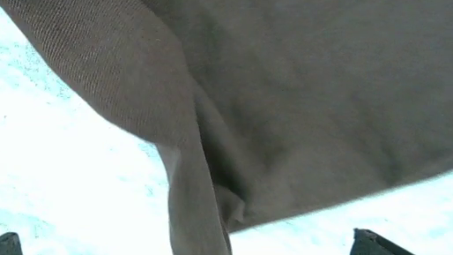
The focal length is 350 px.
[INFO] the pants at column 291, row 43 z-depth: 7.3 in
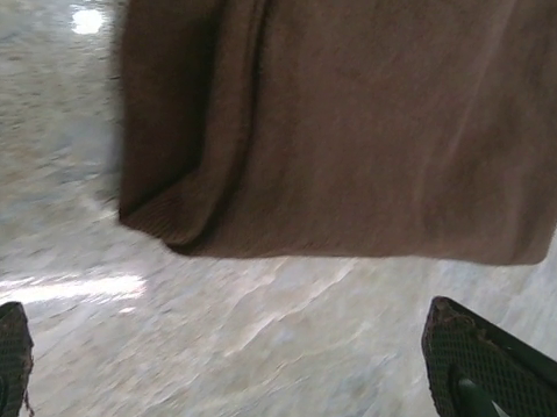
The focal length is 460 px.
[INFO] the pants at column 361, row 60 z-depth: 5.8 in
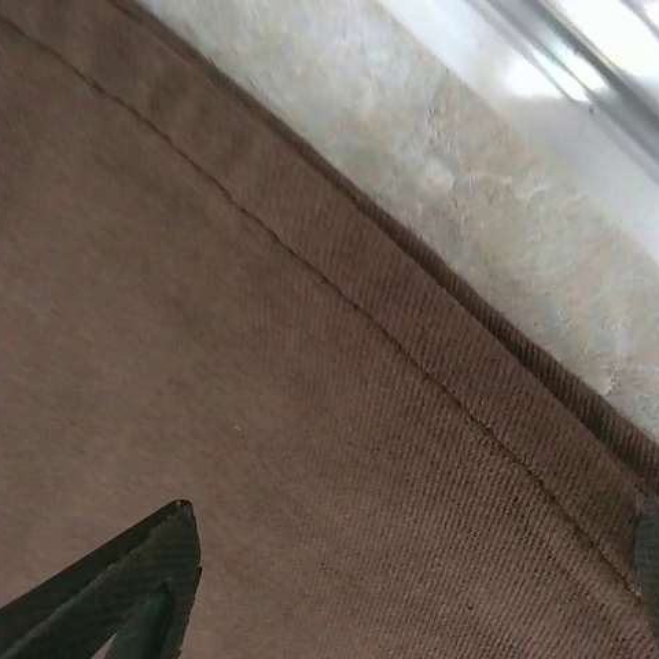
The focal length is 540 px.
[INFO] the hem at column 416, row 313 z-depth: 4.2 in
